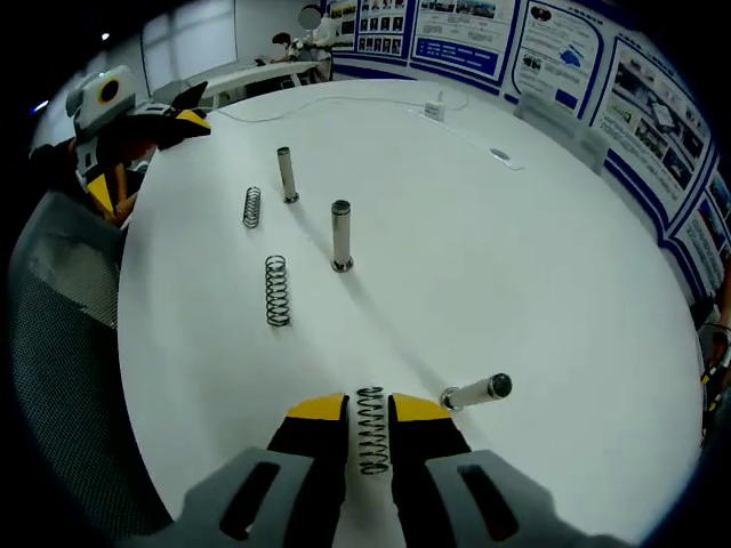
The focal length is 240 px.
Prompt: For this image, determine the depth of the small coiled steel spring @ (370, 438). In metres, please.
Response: 0.116 m.

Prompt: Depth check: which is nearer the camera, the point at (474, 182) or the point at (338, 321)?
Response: The point at (338, 321).

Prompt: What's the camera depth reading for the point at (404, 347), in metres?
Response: 0.150 m.

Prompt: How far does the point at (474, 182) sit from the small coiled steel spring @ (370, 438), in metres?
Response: 0.302 m.

